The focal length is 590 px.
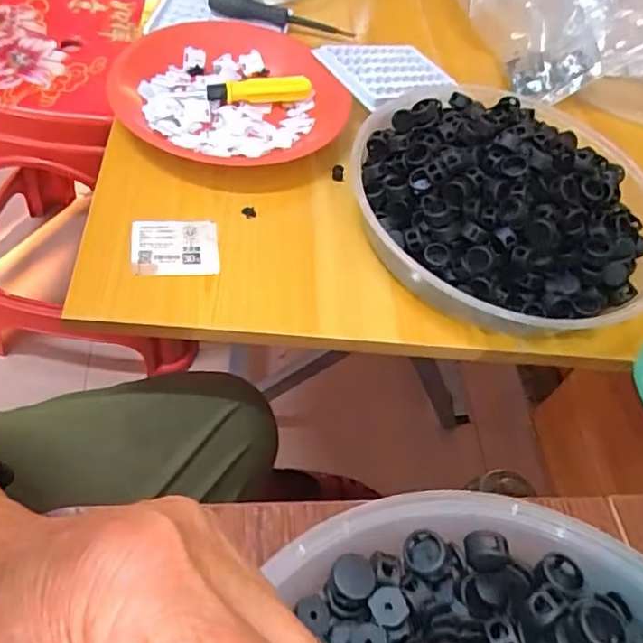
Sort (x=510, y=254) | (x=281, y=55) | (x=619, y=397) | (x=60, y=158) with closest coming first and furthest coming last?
(x=510, y=254) → (x=281, y=55) → (x=60, y=158) → (x=619, y=397)

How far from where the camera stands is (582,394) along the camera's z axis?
2.869 ft

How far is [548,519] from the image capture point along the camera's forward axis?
0.25 meters

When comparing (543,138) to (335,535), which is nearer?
(335,535)

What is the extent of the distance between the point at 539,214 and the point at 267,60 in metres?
0.28

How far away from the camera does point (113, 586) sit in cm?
11.4

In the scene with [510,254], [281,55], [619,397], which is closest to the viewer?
[510,254]

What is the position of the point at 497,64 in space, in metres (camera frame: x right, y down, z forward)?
(0.168, -0.250, 0.583)

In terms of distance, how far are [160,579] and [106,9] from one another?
0.72 m

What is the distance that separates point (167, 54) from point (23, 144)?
0.19 m

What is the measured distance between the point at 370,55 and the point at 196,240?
26.1 centimetres

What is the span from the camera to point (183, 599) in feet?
0.38

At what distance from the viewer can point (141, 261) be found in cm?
38.2

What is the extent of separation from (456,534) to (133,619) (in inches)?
6.83

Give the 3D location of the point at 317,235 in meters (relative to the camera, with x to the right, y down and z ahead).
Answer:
(-0.005, -0.073, 0.491)

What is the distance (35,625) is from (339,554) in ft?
0.46

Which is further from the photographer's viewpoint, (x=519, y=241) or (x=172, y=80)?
(x=172, y=80)

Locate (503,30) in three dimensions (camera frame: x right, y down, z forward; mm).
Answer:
(181, -295, 605)

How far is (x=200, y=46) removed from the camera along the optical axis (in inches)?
20.17

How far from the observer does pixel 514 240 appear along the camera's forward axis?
0.40 m

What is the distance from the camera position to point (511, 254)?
398mm

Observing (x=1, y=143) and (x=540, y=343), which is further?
(x=1, y=143)

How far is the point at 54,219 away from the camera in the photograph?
1.00 m
